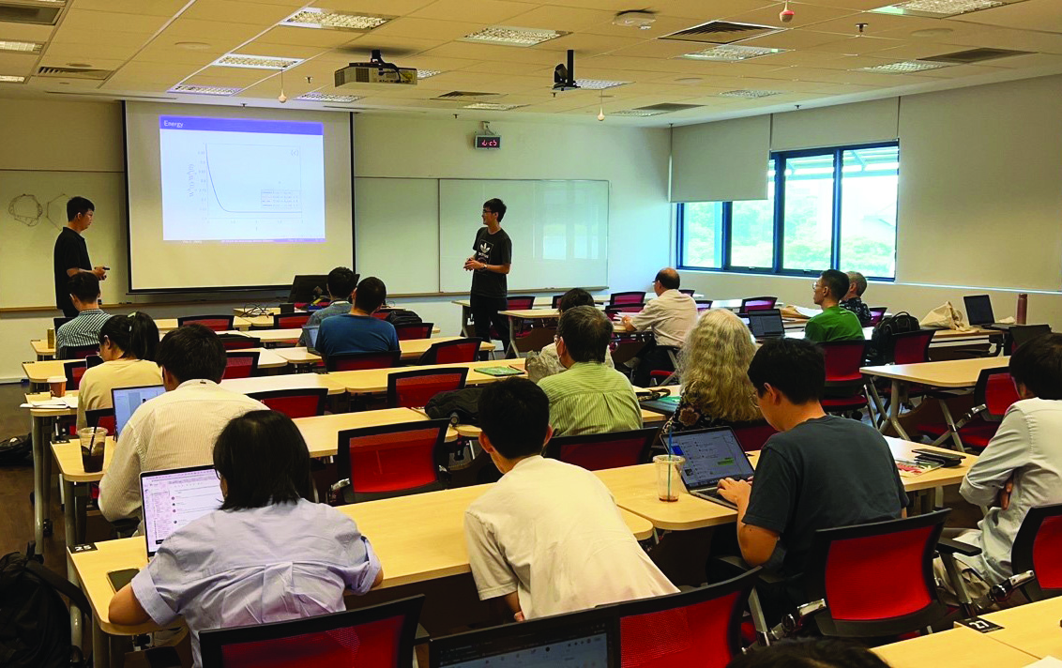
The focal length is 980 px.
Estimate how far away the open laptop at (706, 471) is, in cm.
339.1
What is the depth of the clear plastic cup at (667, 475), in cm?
327.0
